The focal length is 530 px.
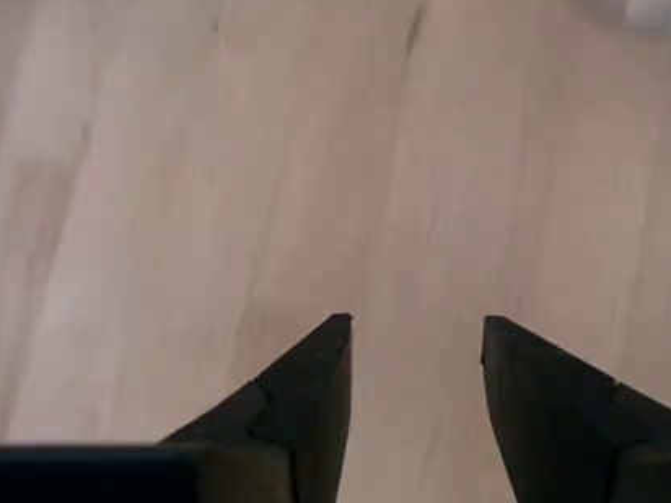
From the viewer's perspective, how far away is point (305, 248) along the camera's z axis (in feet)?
0.69

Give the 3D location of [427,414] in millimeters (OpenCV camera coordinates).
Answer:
(34, 59, 191)

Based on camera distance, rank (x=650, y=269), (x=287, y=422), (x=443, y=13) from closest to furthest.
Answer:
(x=287, y=422), (x=650, y=269), (x=443, y=13)

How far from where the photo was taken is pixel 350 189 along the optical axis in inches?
8.28

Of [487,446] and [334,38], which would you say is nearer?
[487,446]

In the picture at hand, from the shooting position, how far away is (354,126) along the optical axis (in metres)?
0.21

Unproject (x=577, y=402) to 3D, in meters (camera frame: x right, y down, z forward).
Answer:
(0.032, 0.020, 0.067)

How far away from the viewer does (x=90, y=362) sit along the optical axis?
229 millimetres

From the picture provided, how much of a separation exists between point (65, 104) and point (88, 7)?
0.159 feet

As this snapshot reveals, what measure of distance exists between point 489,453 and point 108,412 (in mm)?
154

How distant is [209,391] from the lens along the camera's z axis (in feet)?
0.70

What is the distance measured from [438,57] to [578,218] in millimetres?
84

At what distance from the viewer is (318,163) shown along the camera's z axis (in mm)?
215

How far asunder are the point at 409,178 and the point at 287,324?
2.94 inches

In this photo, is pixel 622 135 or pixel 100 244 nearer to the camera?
pixel 622 135

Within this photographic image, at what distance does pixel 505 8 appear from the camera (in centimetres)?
20.4

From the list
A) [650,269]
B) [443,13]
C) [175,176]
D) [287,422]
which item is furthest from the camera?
[175,176]

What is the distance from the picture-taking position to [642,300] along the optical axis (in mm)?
178

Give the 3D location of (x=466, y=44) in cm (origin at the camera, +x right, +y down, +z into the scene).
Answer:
(5.2, -8.2, 20.6)

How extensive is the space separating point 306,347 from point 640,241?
14.8cm

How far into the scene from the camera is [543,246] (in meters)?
0.19

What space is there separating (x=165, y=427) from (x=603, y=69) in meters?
0.22
